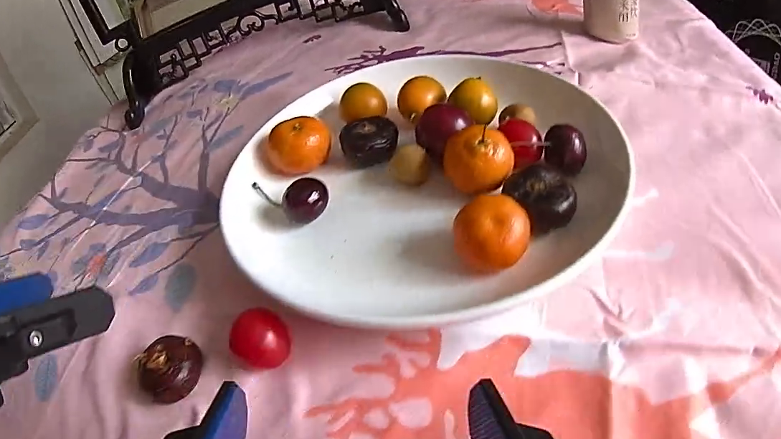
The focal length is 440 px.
Q: If this photo were turned upside down, would the red round fruit at [260, 338] show up to the left or right of the tangerine at [492, 227]?
A: Right
Q: Camera's view: is leftward or rightward the way to push the tangerine at [492, 227] so it ends up touching the red round fruit at [260, 338]?
A: Leftward
